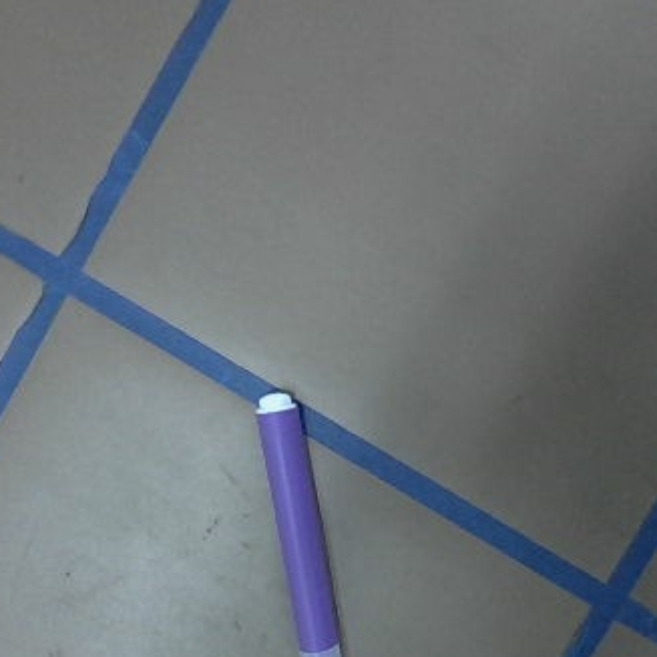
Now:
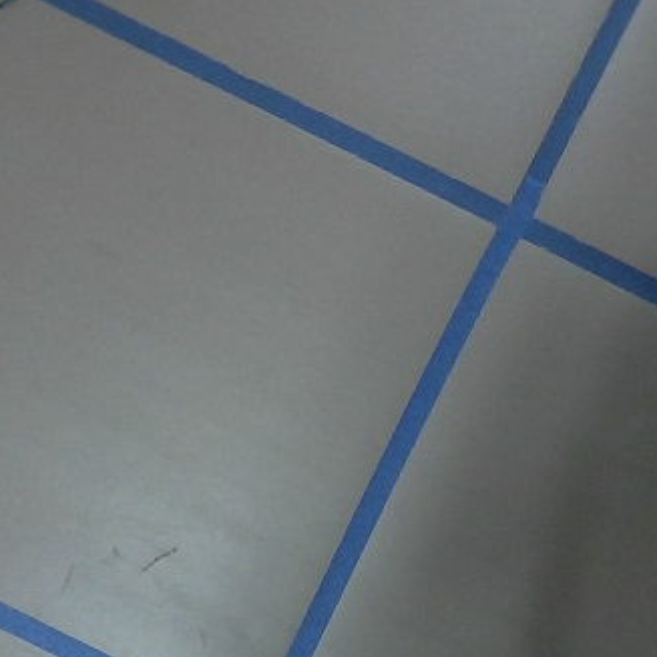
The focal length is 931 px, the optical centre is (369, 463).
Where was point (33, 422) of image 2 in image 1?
[395, 236]
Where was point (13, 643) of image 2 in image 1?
[354, 475]
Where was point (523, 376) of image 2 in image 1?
out of view
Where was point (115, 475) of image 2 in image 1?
[480, 301]
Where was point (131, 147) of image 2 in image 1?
out of view
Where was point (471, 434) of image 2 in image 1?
out of view
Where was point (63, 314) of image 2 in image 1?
[439, 115]
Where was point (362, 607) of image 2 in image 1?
out of view
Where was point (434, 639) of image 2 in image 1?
out of view
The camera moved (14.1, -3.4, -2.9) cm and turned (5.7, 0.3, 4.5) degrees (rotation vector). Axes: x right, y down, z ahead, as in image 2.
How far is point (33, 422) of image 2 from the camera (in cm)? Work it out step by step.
Same point in image 1: (395, 236)
Lens distortion: small
With the camera's turn undone = (395, 236) rotated by (-5.7, -0.3, -4.5) degrees = (376, 331)
Parallax in x = 376 - 33 = 343 px
Pixels from centre = 376 - 369 = 7 px
Depth = (focal length × move right - pixels from centre × move ahead) / parallax = (931 × 14.1 - 7 × (-2.9)) / 343 = (13127.1 - (-20.3)) / 343 = 13147.4 / 343 = 38.3 cm
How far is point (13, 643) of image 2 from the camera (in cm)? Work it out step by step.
Same point in image 1: (354, 475)
Lens distortion: small
With the camera's turn undone = (354, 475) rotated by (-5.7, -0.3, -4.5) degrees = (354, 569)
Parallax in x = 354 - 13 = 341 px
Pixels from centre = 354 - 369 = -15 px
Depth = (focal length × move right - pixels from centre × move ahead) / parallax = (931 × 14.1 - (-15) × (-2.9)) / 341 = (13127.1 - 43.5) / 341 = 13083.6 / 341 = 38.4 cm
